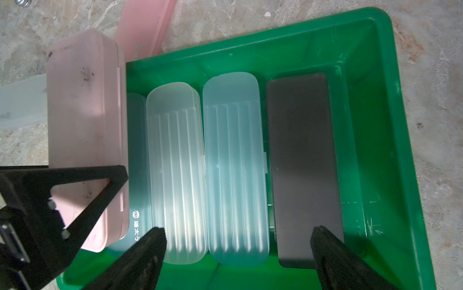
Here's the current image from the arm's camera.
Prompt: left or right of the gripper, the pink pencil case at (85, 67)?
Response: Left

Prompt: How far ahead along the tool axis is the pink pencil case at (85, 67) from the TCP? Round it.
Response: 4 in

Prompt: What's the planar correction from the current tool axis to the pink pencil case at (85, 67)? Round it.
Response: Left 5 in and up 3 in

